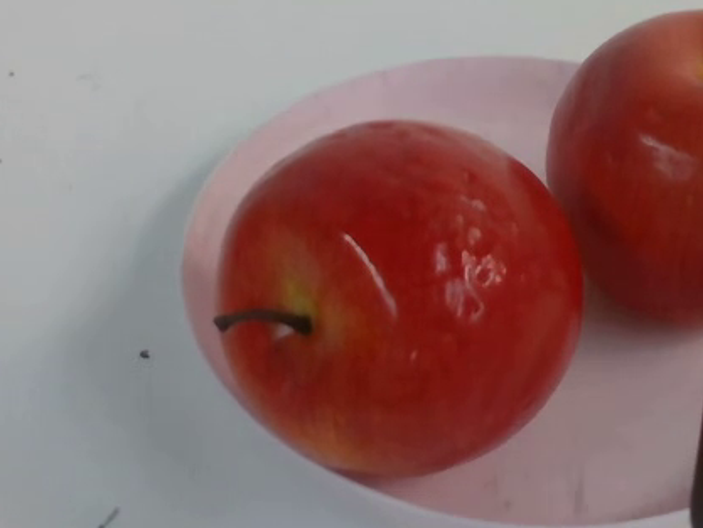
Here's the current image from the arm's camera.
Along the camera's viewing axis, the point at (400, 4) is 0.406 m out.
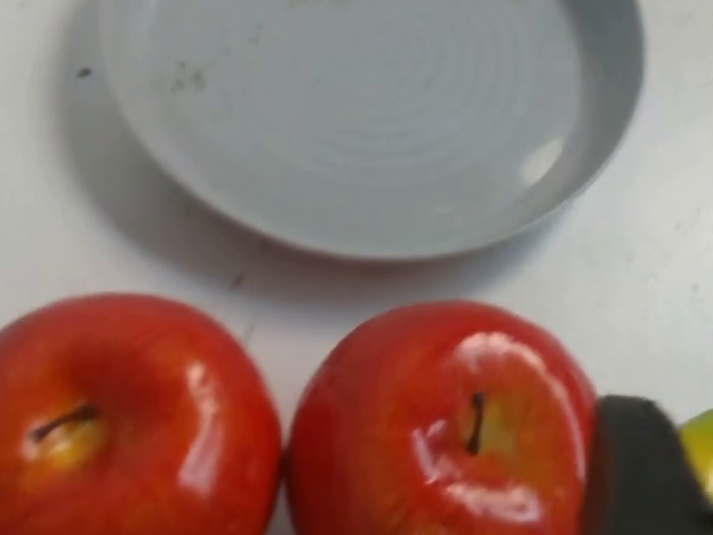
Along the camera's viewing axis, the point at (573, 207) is 0.309 m out.
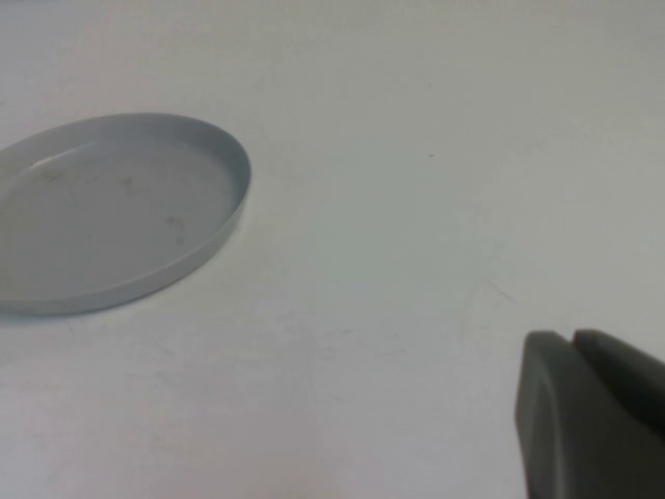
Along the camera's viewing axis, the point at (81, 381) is 0.301 m out.
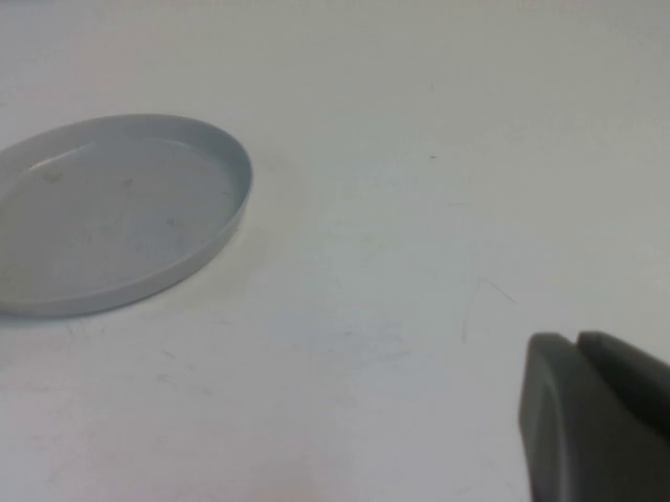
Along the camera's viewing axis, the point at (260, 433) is 0.275 m out.
